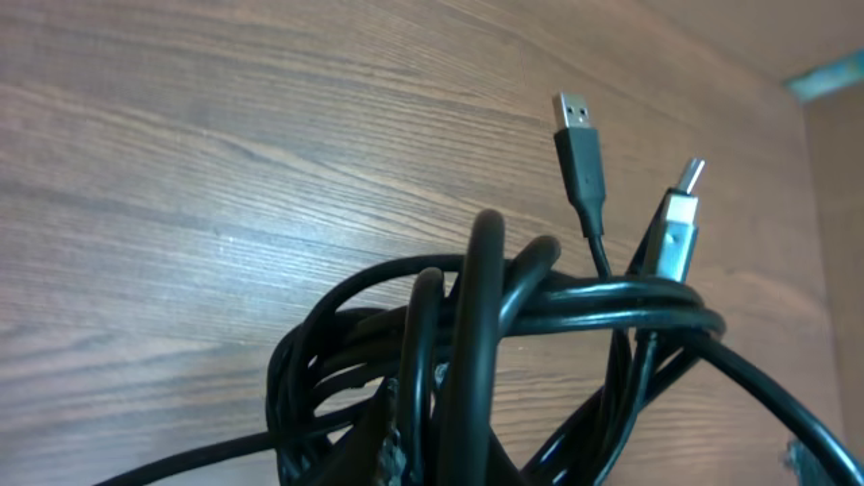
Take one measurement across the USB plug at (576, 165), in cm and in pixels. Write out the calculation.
True size ≈ 1.3 cm
Endpoints: (560, 169), (601, 159)
Size in pixels = √((601 - 560)² + (169 - 159)²) = 42 px
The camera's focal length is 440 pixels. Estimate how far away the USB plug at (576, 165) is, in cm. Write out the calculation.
Depth = focal length × true size / size in pixels = 440 × 1.3 / 42 = 13.6 cm
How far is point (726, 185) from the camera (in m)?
0.652
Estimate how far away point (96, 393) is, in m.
0.290
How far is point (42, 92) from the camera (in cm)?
30.6
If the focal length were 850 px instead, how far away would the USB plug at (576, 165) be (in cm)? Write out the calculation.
Depth = focal length × true size / size in pixels = 850 × 1.3 / 42 = 26.3 cm
